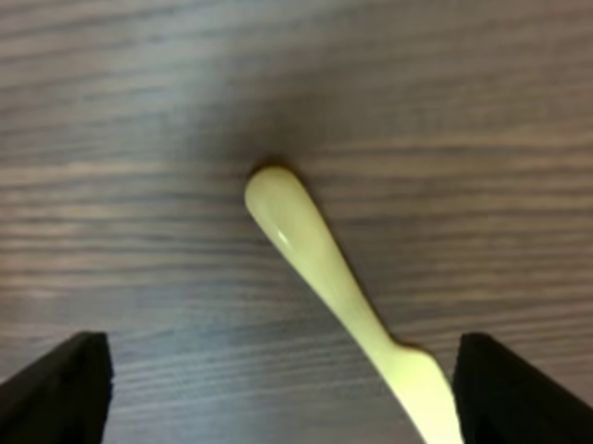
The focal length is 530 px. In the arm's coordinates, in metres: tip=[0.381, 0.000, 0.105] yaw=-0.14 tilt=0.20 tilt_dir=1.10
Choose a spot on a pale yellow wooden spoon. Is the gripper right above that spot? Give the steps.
Pale yellow wooden spoon: pixel (280, 203)
Going straight down, the gripper lands at: (256, 187)
Gap right in the image ≈ 0.009 m
Gap up in the image ≈ -0.007 m
Image right, in the arm's axes = (cos(yaw), sin(yaw)) = (cos(-0.14), sin(-0.14)) = (0.990, -0.140)
Image up, in the arm's axes = (-sin(yaw), cos(yaw)) = (0.140, 0.990)
Move = gap right · image right + gap up · image up = 0.009 · (0.990, -0.140) + (-0.007) · (0.140, 0.990) = (0.008, -0.008) m
Goal = tip + move = (0.381, 0.000) + (0.008, -0.008) = (0.389, -0.008) m
Distance to move = √(0.008² + (-0.008)²) = 0.011 m
Lined up (within 0.02 m)? 0.011 < 0.02, so yes
